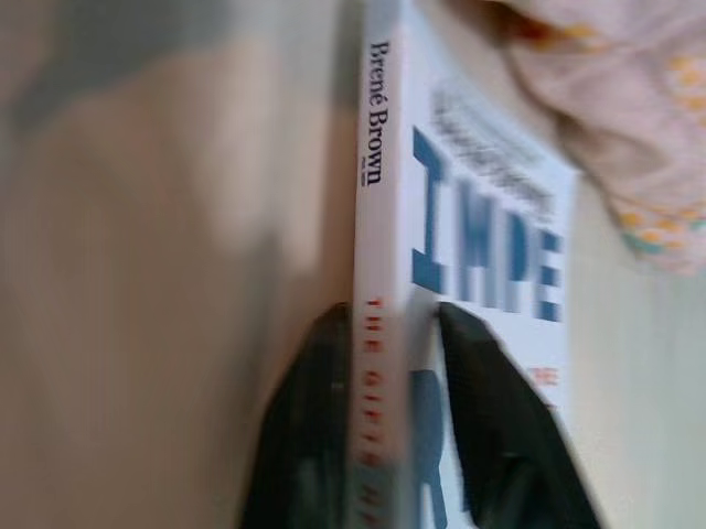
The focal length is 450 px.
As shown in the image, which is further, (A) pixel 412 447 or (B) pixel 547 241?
(B) pixel 547 241

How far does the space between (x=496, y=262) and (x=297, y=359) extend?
0.303 ft

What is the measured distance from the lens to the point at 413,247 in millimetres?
106

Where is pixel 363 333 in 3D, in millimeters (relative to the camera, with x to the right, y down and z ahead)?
(3, 16, 98)

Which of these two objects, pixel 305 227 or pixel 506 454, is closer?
pixel 506 454

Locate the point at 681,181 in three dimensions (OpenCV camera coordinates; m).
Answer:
(0.180, -0.042, 0.244)

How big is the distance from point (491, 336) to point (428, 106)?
0.063 meters

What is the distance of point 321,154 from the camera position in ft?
0.398

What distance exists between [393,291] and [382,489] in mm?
41

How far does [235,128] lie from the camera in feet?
0.329

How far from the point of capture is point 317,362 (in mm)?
82

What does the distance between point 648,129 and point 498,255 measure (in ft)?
0.402

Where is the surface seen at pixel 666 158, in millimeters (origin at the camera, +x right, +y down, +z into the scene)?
(161, -51, 228)

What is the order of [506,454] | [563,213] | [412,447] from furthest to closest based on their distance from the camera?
1. [563,213]
2. [412,447]
3. [506,454]

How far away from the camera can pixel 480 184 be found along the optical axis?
0.472ft

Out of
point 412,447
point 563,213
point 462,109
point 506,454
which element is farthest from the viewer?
point 563,213

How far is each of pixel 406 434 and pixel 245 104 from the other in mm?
81

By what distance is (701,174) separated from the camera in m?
0.237

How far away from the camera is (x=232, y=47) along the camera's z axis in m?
0.101

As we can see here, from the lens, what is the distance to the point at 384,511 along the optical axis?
91 mm

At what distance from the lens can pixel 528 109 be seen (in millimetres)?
214

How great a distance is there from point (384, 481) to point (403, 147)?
0.074 meters

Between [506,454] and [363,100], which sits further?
[363,100]
